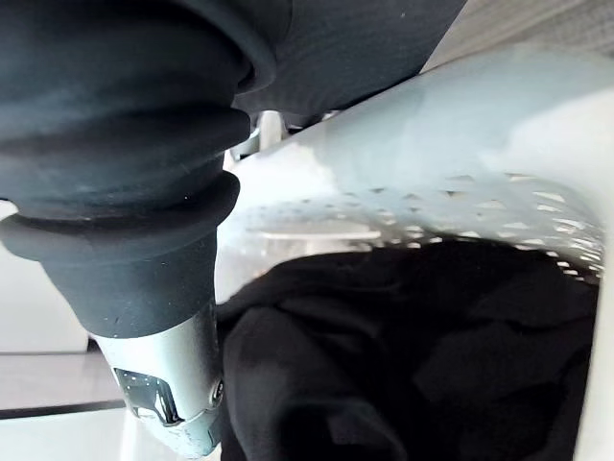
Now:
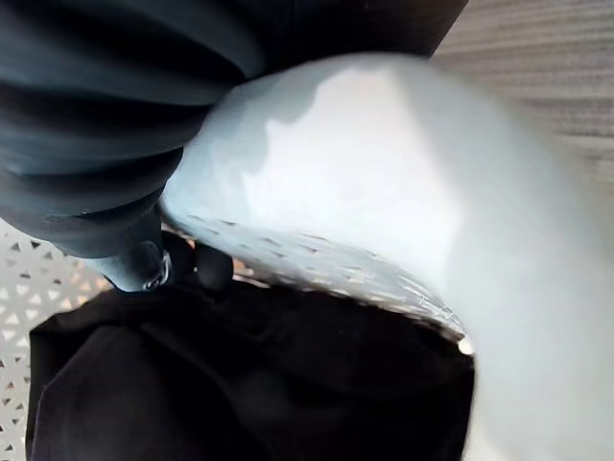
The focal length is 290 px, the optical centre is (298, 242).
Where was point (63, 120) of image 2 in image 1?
moved
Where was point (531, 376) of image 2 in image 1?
out of view
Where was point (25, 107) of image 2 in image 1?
moved
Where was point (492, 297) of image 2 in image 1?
out of view
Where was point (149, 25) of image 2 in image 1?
on the gripper
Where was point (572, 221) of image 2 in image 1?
out of view
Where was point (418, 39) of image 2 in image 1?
on the gripper
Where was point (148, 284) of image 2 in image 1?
on the gripper
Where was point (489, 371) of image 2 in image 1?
out of view
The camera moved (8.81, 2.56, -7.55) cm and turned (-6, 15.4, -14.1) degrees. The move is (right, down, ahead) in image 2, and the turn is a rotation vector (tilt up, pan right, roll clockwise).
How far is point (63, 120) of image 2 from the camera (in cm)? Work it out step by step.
Same point in image 1: it moved, so can't triangulate
Depth by eye: about 4.6 cm
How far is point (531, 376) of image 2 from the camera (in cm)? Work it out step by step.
Same point in image 1: out of view, so can't triangulate
Depth by eye: about 5.7 cm
